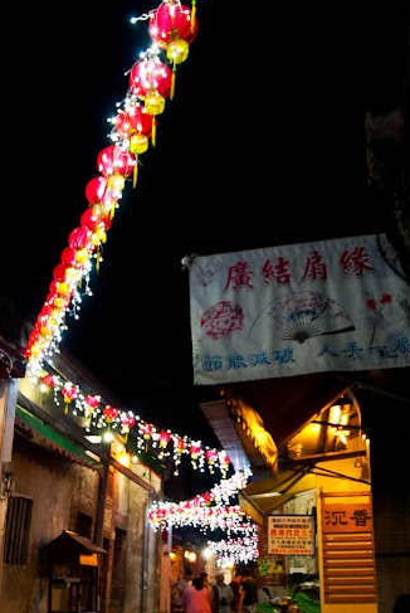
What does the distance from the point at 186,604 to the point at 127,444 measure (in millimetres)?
6186

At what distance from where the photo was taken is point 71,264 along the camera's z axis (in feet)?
30.7

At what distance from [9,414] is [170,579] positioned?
1955 cm

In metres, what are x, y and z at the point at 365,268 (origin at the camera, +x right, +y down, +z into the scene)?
(1.61, -0.38, 6.89)

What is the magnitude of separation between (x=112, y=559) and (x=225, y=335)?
12.1 m

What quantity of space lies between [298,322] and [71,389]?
8.11m

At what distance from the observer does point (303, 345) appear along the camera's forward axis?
6.71 metres

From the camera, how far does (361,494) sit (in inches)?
444

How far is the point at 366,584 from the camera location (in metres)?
10.9

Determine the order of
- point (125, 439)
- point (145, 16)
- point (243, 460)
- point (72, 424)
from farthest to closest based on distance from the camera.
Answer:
point (125, 439)
point (72, 424)
point (243, 460)
point (145, 16)

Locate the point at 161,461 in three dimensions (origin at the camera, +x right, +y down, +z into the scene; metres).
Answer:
(-1.44, 5.20, 23.27)

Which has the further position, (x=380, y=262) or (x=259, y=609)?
(x=259, y=609)

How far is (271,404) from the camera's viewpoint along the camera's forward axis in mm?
8685

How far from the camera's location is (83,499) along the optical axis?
15280 millimetres

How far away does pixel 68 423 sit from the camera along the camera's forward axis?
14.3 m

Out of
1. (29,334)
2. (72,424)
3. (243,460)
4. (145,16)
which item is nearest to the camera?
(145,16)

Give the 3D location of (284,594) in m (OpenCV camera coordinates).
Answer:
(2.67, 9.61, 22.90)

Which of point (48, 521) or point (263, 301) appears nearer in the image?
point (263, 301)

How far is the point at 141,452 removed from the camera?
20.3 meters

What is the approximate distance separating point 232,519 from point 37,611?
19623 mm

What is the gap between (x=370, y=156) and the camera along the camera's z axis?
6.41m

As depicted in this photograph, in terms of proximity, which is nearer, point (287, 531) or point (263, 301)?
point (263, 301)

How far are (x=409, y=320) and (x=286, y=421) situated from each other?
3127 millimetres
